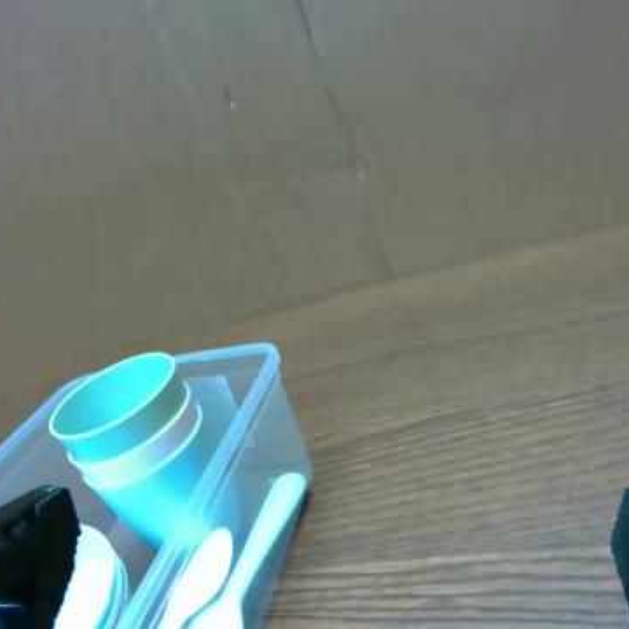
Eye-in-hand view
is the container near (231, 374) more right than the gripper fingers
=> no
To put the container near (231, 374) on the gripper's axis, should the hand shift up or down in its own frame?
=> down
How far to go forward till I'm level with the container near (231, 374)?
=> 25.3cm
